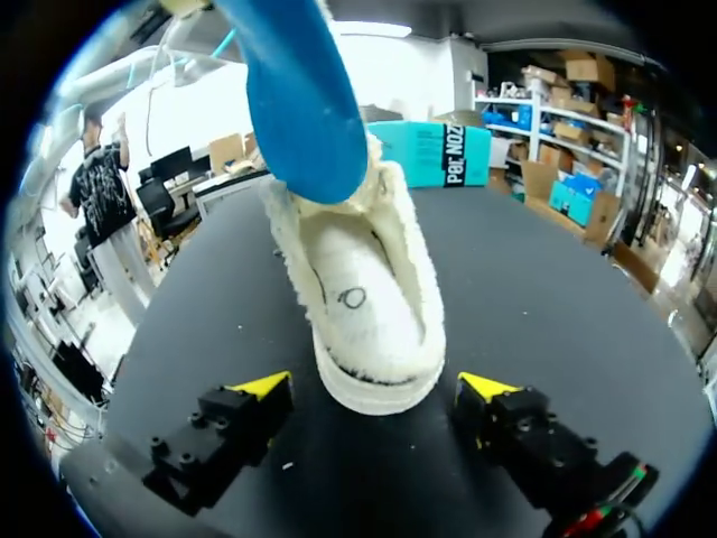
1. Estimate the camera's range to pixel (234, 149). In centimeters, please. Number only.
127.0
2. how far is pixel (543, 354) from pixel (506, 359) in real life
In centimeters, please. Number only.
3.5
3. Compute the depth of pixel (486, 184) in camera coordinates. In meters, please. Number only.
0.492
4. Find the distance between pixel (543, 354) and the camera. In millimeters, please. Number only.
139
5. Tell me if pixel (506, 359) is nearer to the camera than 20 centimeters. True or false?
True
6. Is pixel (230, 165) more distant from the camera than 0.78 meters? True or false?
True
